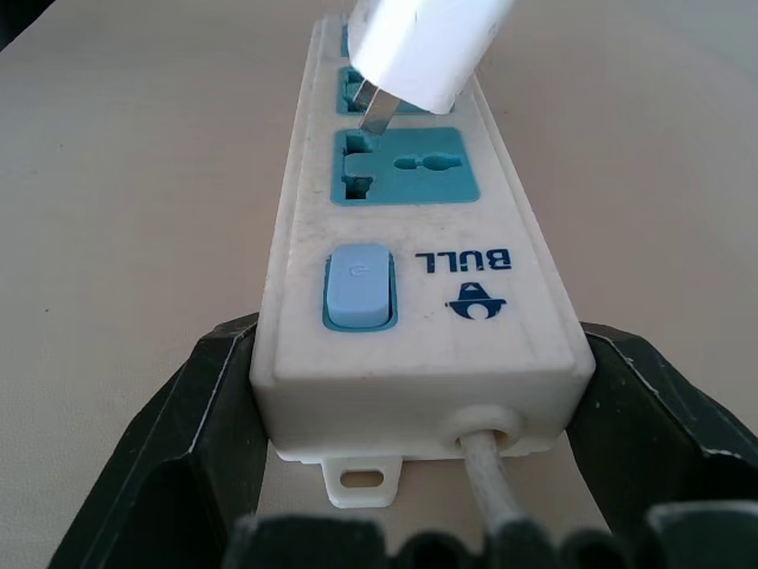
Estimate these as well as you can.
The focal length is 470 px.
gripper aperture needed for the switch?
0.011 m
Please tell me the depth of the charger as seen from the camera.
1. 0.087 m
2. 0.044 m
3. 0.011 m
4. 0.022 m
1. 0.087 m
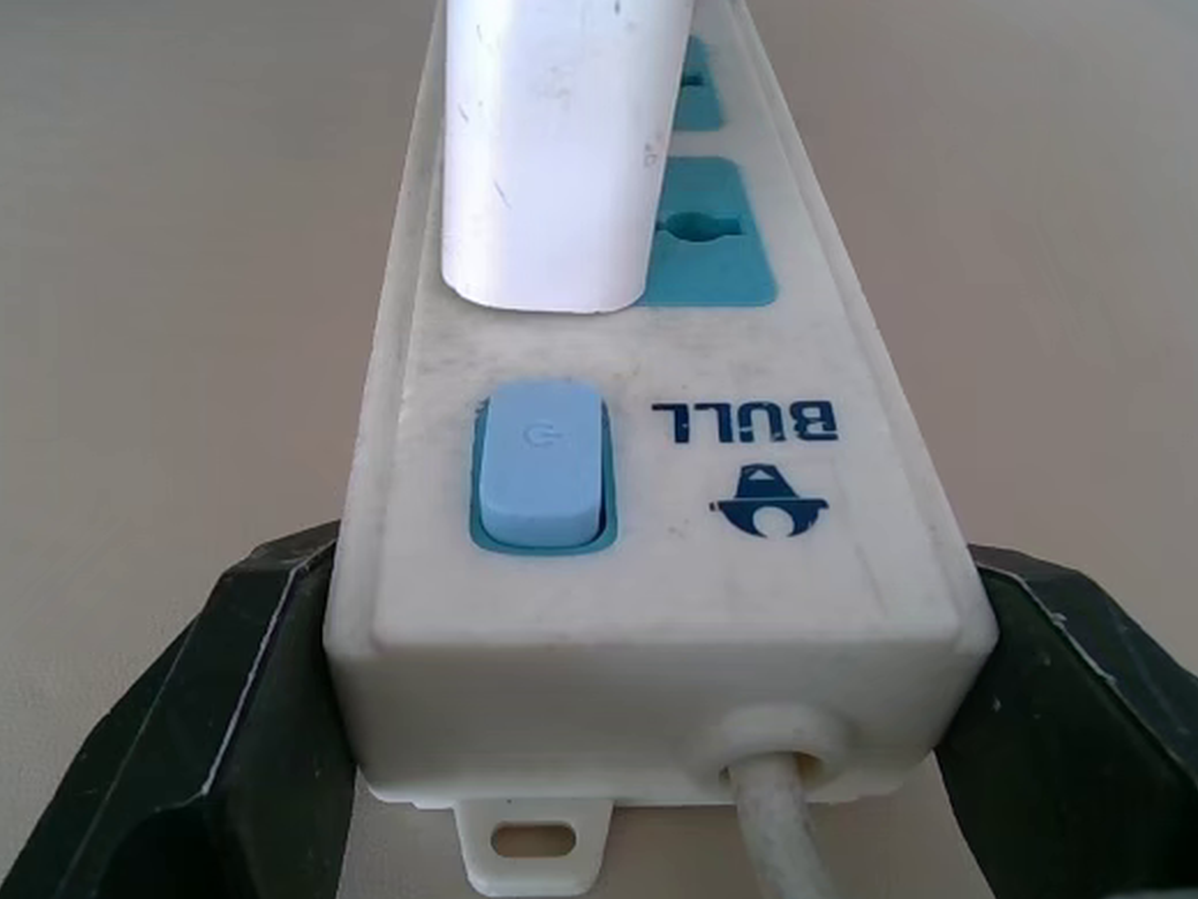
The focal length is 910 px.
gripper aperture needed for the blue switch?
0.012 m
Please tell me the depth of the blue switch as seen from the camera.
1. 0.160 m
2. 0.081 m
3. 0.623 m
4. 0.316 m
2. 0.081 m
